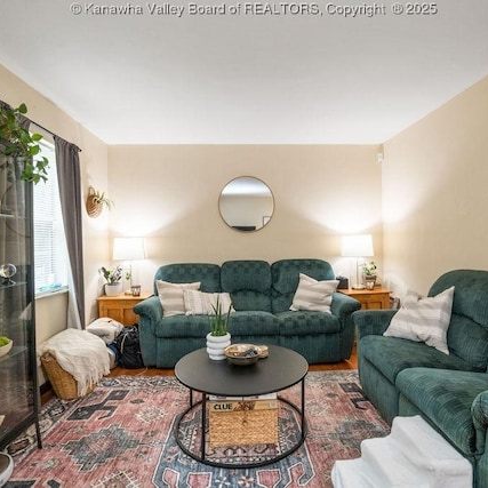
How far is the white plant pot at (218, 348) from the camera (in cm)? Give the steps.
Endpoints: (218, 335), (218, 360)
True span ≈ 16.7 cm
Span in pixels = 360 − 335 = 25 px
Focal length ≈ 330 px
Depth = focal length × true span / span in pixels = 330 × 16.7 / 25 = 220.4 cm
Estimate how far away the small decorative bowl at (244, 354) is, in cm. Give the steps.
Endpoints: (224, 354), (258, 354)
True span ≈ 22.3 cm
Span in pixels = 258 − 224 = 34 px
Depth = focal length × true span / span in pixels = 330 × 22.3 / 34 = 216.4 cm
